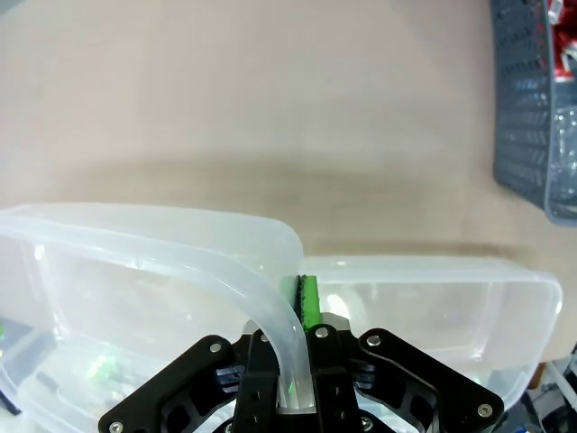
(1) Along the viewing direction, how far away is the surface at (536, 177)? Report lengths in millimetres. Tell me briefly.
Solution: From where the picture was taken, the surface at (536, 177) is about 234mm away.
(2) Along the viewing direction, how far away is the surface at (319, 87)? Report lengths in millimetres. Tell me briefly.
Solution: From where the picture was taken, the surface at (319, 87) is about 327mm away.
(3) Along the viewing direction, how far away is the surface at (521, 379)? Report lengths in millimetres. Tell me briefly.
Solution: From where the picture was taken, the surface at (521, 379) is about 308mm away.
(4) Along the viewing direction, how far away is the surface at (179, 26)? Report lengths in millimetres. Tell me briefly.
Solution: From where the picture was taken, the surface at (179, 26) is about 319mm away.
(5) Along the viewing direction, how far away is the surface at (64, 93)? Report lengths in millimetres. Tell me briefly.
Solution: From where the picture was taken, the surface at (64, 93) is about 354mm away.
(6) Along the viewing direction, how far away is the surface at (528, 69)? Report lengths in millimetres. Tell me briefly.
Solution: From where the picture was taken, the surface at (528, 69) is about 224mm away.
